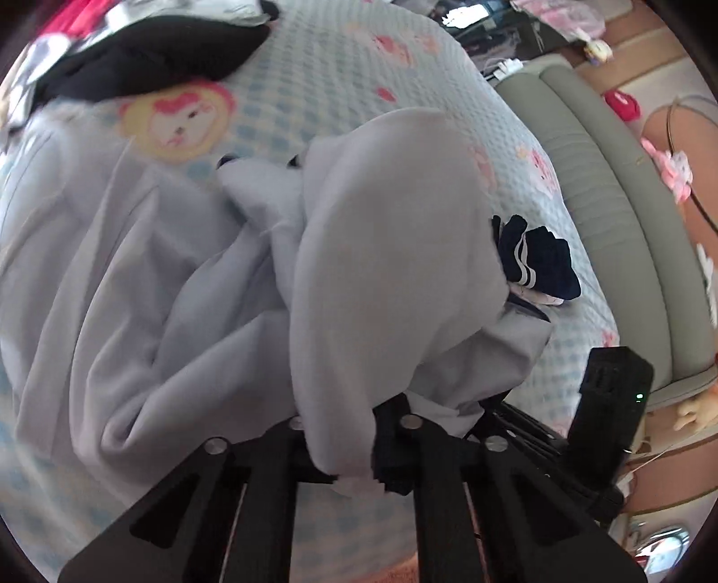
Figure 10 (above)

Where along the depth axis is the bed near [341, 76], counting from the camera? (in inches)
11.6 inches.
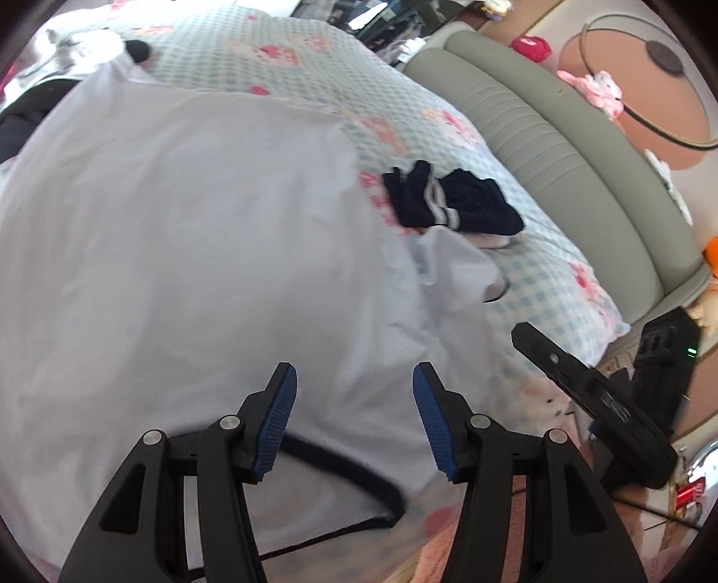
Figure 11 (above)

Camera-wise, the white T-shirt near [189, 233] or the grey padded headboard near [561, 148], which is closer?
The white T-shirt.
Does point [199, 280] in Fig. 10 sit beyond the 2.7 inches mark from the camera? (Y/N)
Y.
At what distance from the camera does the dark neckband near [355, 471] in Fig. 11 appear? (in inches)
5.3 inches.
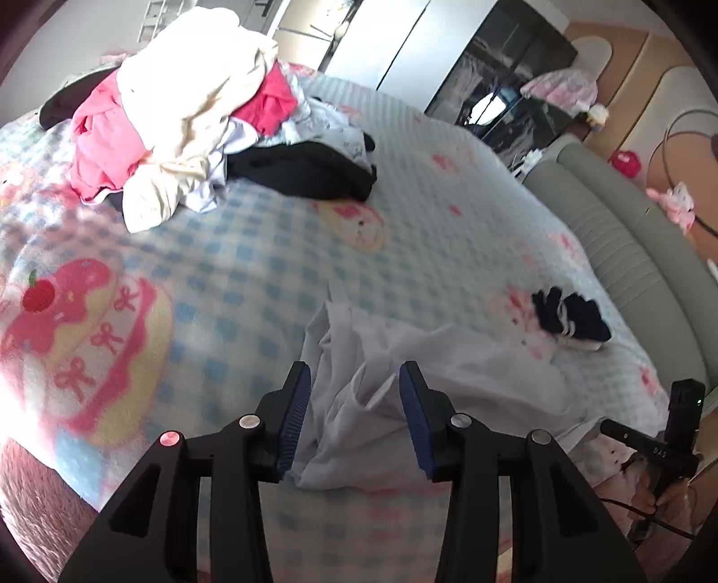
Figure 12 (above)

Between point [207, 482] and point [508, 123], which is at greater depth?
Point [508, 123].
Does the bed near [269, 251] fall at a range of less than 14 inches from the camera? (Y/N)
Y.
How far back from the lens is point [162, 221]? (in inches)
8.2 inches.
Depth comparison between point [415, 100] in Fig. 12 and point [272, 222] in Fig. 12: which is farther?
Point [415, 100] in Fig. 12.
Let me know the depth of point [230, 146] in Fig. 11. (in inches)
8.5 inches.
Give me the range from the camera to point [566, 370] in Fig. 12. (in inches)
13.7 inches.
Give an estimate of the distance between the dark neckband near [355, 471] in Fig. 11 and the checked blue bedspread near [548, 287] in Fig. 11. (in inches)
14.2 inches.
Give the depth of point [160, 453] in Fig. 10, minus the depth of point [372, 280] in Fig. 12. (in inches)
-7.6 inches.
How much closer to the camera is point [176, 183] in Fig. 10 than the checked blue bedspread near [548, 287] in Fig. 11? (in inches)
7.7 inches.
